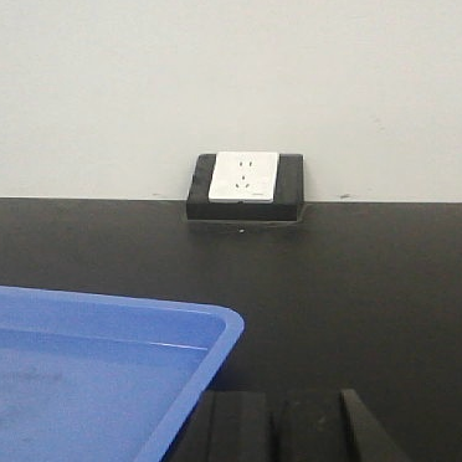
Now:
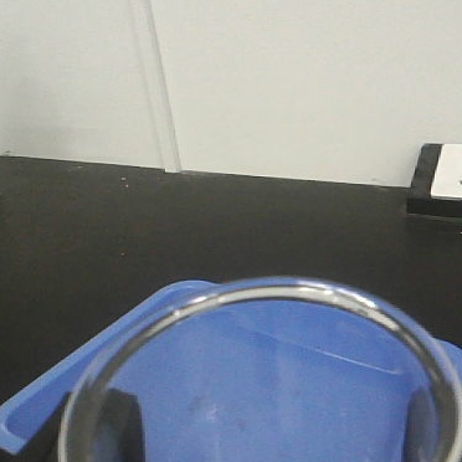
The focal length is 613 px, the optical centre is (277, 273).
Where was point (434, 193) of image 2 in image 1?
[211, 196]
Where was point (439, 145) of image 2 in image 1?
[214, 155]
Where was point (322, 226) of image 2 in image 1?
[98, 235]
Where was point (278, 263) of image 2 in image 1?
[45, 268]
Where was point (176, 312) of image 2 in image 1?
moved
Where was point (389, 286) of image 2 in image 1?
[167, 278]
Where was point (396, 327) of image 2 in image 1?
moved
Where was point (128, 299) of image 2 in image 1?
out of view
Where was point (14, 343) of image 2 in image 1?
out of view
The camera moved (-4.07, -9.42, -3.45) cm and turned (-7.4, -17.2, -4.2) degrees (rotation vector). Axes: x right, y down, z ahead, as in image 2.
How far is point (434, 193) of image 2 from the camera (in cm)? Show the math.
Match in image 1: (211, 196)
Lens distortion: small
Corrected for the turn = (211, 196) rotated by (7.4, 17.2, 4.2) degrees = (407, 114)
Shift in y = 114 − 193 = -79 px
Pixels from centre = 114 − 273 = -159 px
Depth = (focal length × move down − pixels from centre × move ahead) / shift = (613 × (-9.42) − (-159) × (-3.45)) / (-79) = (-5774.46 − 548.55) / (-79) = -6323.01 / (-79) = 80.0 cm
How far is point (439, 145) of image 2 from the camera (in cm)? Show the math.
Match in image 1: (214, 155)
Lens distortion: small
Corrected for the turn = (214, 155) rotated by (7.4, 17.2, 4.2) degrees = (413, 69)
Shift in y = 69 − 145 = -76 px
Pixels from centre = 69 − 273 = -204 px
Depth = (focal length × move down − pixels from centre × move ahead) / shift = (613 × (-9.42) − (-204) × (-3.45)) / (-76) = (-5774.46 − 703.8) / (-76) = -6478.26 / (-76) = 85.2 cm
